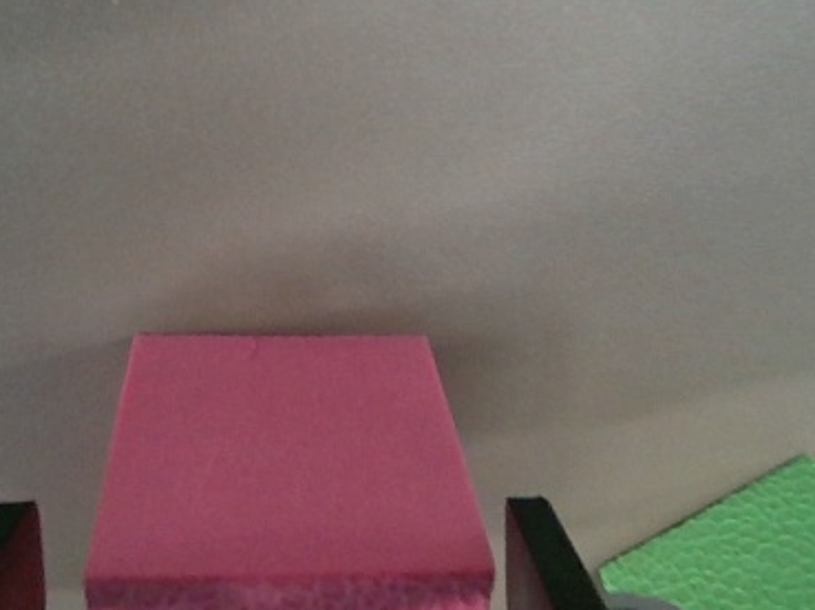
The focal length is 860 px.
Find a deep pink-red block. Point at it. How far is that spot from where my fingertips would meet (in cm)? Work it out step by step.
Where the fingertips would meet: at (276, 516), depth ≈ 16.4 cm
Deep pink-red block: at (290, 571), depth ≈ 12.5 cm
Forward = object depth - fingertip depth = 12.5 - 16.4 = -3.9 cm
Right of the fingertips ≈ 0.5 cm
Down from the fingertips ≈ -0.6 cm
Distance = √(forward² + right² + down²) = √((-3.9)² + 0.5² + (-0.6)²) = 4.0 cm
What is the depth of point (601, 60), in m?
0.148
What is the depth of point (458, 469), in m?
0.145
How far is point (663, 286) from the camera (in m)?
0.171
